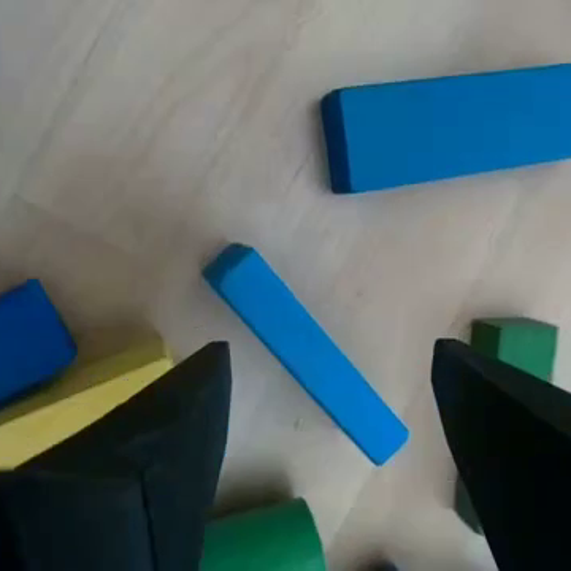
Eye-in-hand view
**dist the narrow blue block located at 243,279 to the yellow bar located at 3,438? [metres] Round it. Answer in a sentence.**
The distance separating the narrow blue block located at 243,279 and the yellow bar located at 3,438 is roughly 0.07 metres.

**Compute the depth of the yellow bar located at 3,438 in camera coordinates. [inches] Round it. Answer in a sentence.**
The z-distance from the camera to the yellow bar located at 3,438 is 5 inches.

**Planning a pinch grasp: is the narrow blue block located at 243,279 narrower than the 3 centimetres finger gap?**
Yes.

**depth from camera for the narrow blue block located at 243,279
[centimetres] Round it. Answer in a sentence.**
From where the picture was taken, the narrow blue block located at 243,279 is about 14 centimetres away.

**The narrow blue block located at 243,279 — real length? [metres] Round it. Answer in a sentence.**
Taking its longest dimension, the narrow blue block located at 243,279 measures about 0.08 metres.

